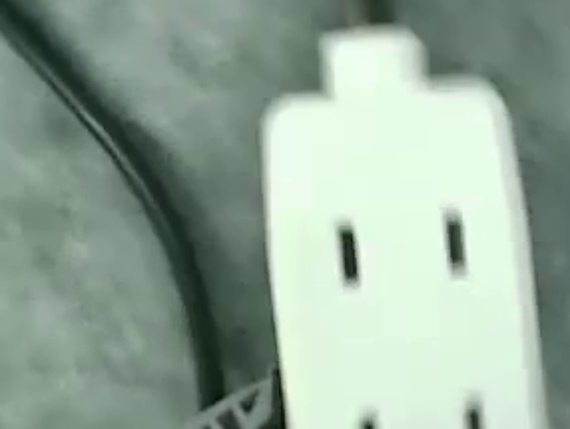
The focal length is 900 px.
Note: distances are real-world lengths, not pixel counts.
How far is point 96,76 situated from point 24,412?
0.045 meters

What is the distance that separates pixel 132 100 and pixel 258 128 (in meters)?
0.016

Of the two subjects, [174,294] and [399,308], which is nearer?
[399,308]

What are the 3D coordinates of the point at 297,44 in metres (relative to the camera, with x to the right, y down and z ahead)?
(0.002, -0.021, 0.114)

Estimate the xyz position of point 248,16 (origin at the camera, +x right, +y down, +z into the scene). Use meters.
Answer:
(-0.004, -0.024, 0.113)

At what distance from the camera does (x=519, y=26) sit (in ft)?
0.376

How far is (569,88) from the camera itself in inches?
4.59

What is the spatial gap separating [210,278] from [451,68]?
0.137ft

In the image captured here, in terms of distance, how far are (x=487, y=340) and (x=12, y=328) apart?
0.062m

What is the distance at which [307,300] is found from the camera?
0.100m

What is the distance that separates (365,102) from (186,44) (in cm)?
2.5

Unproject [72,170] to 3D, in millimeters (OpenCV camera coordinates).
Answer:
(-26, -5, 116)

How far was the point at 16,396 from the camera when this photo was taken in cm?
12.2

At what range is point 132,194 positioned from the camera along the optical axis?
11.7cm

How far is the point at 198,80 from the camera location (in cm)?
11.5

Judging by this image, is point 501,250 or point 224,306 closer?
point 501,250

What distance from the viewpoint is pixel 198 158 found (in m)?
0.117

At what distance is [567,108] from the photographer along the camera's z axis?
117 millimetres

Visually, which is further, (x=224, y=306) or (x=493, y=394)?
(x=224, y=306)

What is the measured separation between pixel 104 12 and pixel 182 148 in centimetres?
1.9

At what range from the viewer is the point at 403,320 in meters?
0.099
